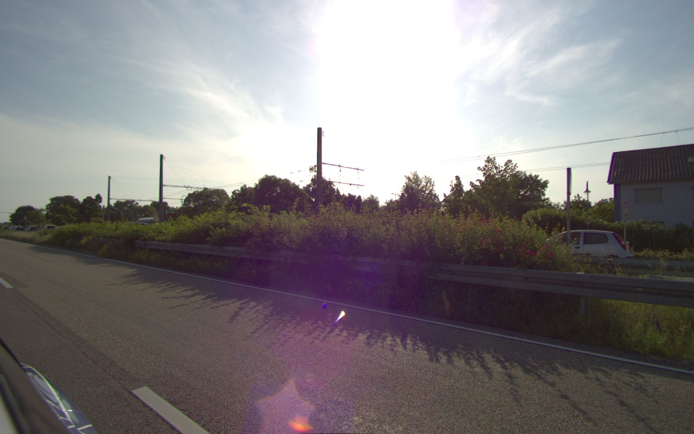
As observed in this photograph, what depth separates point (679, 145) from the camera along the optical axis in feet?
111

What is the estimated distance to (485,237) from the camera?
242 inches

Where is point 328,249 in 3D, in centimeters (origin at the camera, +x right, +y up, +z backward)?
(-29, -72, -780)

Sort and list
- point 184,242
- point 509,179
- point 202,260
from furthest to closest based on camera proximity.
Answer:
point 509,179, point 184,242, point 202,260

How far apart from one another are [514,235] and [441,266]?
1294 mm

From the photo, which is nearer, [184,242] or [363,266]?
[363,266]

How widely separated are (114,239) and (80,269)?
211 inches

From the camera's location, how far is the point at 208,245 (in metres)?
11.5

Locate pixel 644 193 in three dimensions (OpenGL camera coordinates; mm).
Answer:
(26405, 1909, -31430)

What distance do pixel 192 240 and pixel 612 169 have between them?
38.4 meters

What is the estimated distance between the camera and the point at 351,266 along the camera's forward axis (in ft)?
24.7

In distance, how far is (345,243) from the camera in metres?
7.68

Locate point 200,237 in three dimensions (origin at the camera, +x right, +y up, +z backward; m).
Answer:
(-4.66, -0.70, -11.88)

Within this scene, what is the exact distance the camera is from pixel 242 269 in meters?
10.2

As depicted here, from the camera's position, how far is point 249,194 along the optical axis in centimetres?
6165

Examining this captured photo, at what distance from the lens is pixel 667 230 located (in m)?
26.1

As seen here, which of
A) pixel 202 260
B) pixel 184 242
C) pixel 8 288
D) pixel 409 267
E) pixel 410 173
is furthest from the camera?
pixel 410 173

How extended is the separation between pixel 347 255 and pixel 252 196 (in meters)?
56.4

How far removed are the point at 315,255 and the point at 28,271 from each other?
10.3 m

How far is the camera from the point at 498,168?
5326cm

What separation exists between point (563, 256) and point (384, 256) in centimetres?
299

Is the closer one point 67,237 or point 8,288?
point 8,288

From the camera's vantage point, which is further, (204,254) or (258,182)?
(258,182)
